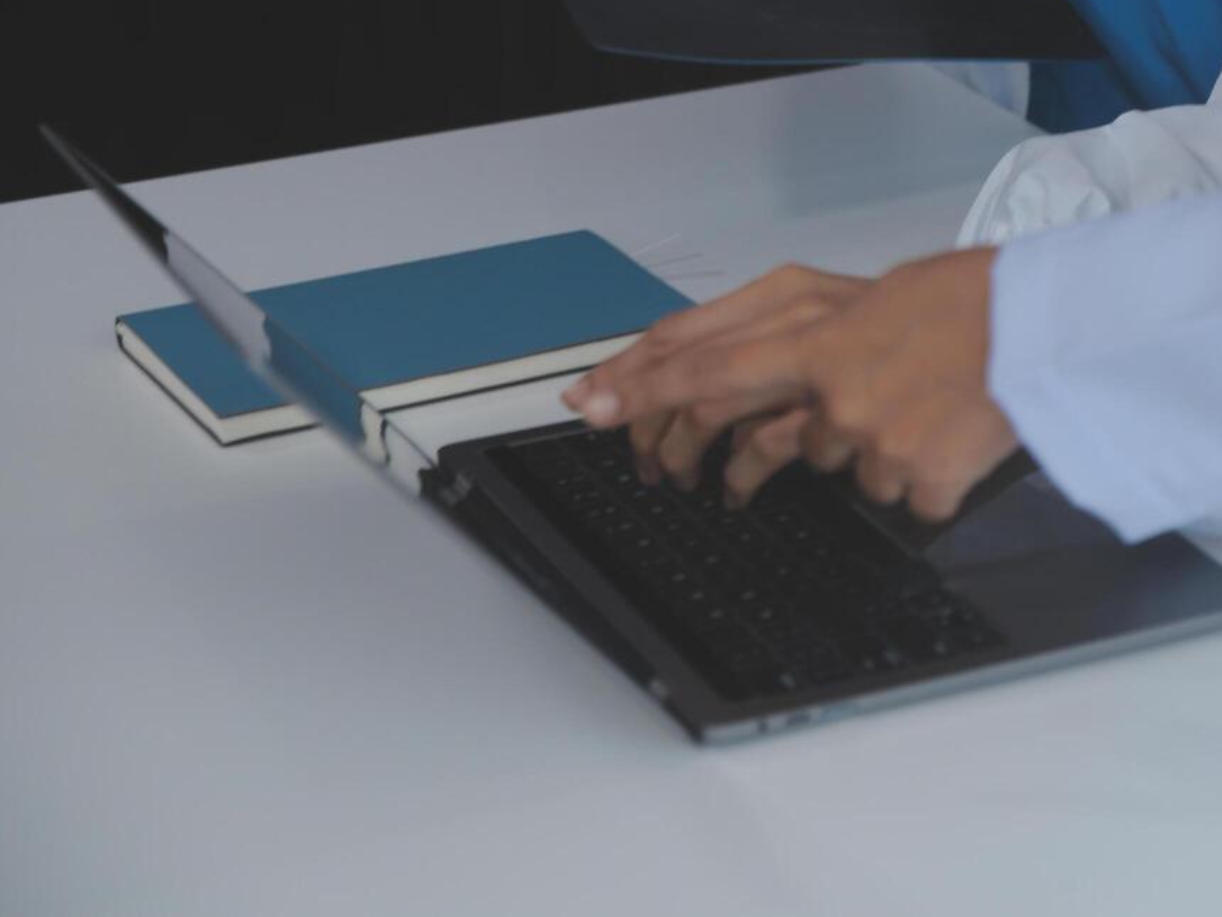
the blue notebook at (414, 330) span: 21.2 cm
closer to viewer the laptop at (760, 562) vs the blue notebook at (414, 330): the laptop
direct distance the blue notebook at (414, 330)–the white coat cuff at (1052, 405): 40.3 cm
